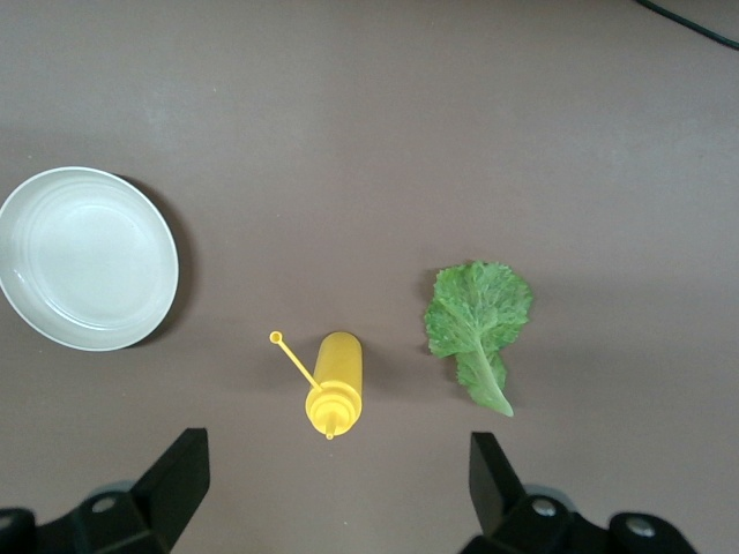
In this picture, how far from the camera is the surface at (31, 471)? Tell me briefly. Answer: The surface at (31, 471) lies at roughly 22 inches from the camera.
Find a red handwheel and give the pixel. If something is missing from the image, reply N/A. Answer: N/A
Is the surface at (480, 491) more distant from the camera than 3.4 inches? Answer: yes
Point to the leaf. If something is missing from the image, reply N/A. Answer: (476, 324)
